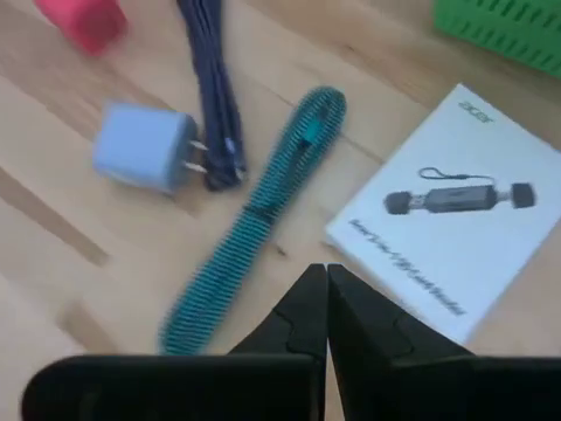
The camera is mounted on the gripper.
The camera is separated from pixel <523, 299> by 192 millimeters.
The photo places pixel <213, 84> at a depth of 235 millimeters.
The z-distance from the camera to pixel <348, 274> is 99 millimeters.
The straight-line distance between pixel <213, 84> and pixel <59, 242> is 128 millimeters.
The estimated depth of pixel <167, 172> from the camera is 204 millimeters.
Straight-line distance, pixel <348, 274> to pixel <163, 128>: 149 millimeters.
